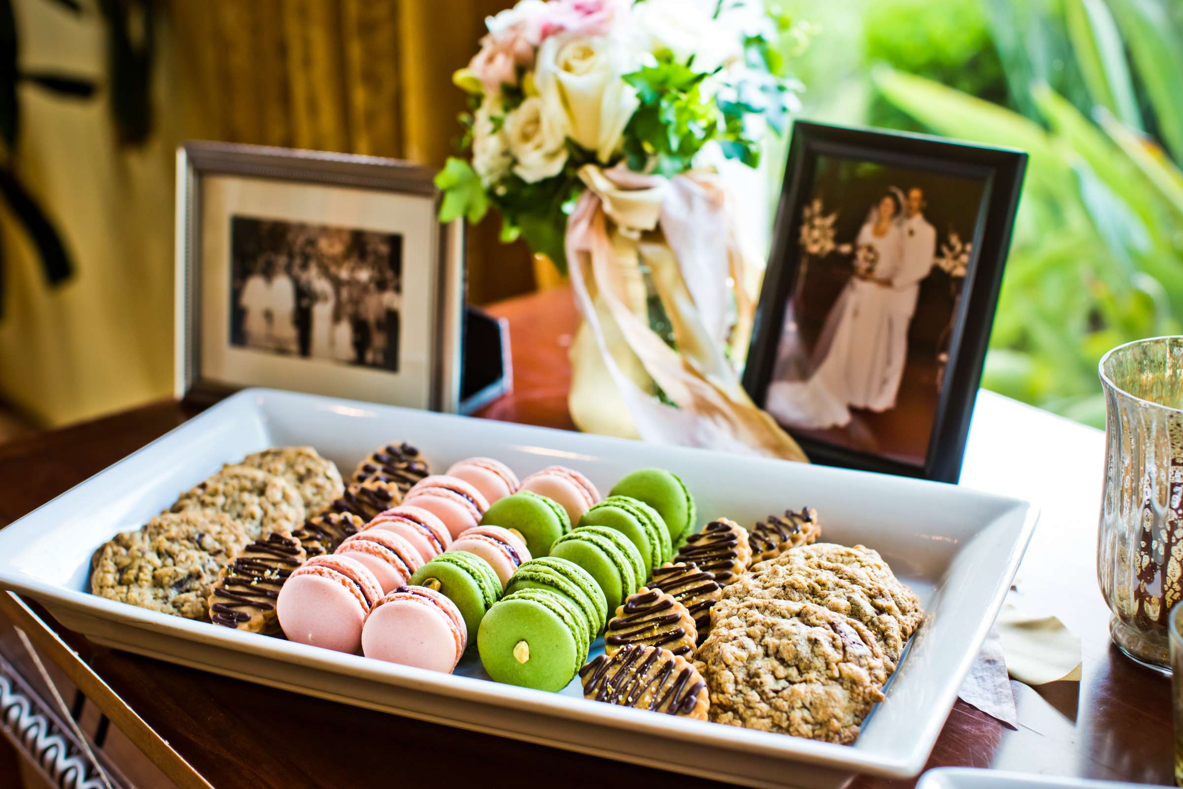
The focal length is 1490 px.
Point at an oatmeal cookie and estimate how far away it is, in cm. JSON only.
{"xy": [790, 669], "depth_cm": 59.2}
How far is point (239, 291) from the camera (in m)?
0.88
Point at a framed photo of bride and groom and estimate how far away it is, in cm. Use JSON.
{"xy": [883, 296], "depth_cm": 76.9}
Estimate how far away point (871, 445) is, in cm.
77.4
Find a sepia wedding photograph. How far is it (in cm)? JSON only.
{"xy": [316, 291], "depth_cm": 86.0}
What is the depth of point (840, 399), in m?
0.79
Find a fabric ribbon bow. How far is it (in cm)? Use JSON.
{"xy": [690, 304], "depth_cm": 80.3}
